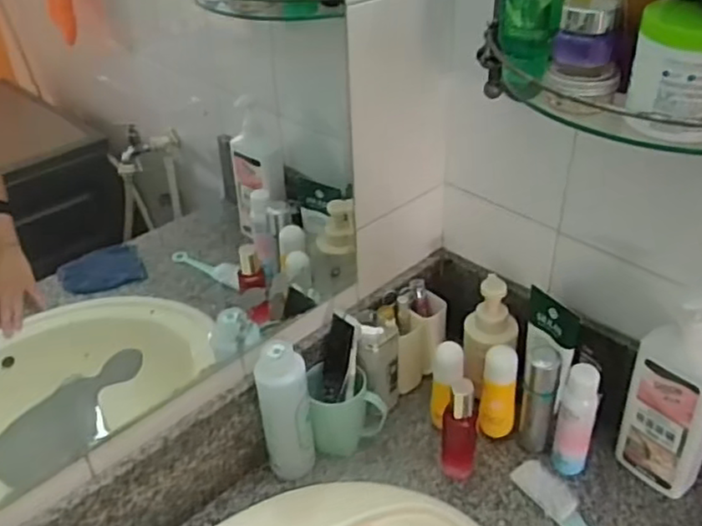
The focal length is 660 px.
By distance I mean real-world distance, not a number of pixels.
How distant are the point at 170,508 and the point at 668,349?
62.0 centimetres

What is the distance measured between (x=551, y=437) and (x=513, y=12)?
1.772 ft

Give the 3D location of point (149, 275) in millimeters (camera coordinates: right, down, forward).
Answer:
(-369, 21, 1239)

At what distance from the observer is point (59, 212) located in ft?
5.001

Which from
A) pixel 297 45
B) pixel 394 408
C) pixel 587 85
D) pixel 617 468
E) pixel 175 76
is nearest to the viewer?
pixel 587 85

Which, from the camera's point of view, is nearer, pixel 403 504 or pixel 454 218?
pixel 403 504

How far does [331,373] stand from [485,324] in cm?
22.3

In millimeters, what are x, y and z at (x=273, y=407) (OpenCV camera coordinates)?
(-94, 176, 822)

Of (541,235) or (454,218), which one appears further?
(454,218)

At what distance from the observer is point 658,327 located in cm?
75.7

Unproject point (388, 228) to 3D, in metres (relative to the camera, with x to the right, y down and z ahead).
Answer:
(0.053, -0.049, 0.924)

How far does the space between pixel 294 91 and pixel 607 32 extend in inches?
26.67

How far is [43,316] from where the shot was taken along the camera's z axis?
114.7 centimetres

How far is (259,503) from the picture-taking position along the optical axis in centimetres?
87.6

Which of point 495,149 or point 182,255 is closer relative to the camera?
point 495,149

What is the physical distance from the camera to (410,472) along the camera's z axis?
0.894 m

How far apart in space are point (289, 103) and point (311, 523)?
695 mm

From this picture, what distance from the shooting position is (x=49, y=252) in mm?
1536

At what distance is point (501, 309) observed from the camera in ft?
2.952

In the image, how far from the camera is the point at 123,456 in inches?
29.42

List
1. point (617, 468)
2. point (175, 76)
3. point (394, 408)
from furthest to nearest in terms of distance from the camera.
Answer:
point (175, 76) > point (394, 408) > point (617, 468)

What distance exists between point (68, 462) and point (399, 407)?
461 mm

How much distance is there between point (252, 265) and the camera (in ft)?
3.451
